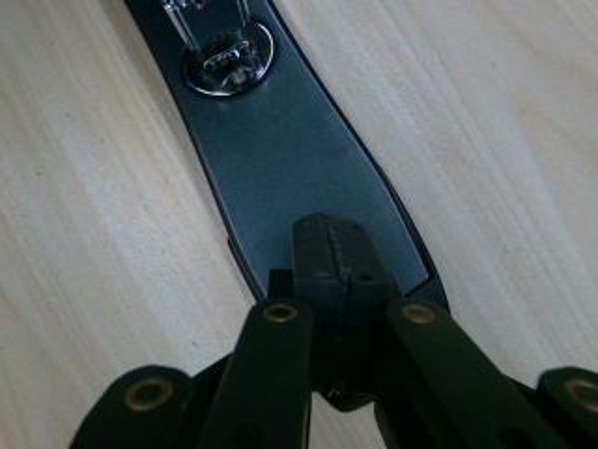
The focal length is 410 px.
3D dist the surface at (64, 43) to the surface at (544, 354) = 18 cm
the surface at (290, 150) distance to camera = 12 cm
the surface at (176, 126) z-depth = 13 cm
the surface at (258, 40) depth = 12 cm
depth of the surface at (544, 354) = 12 cm
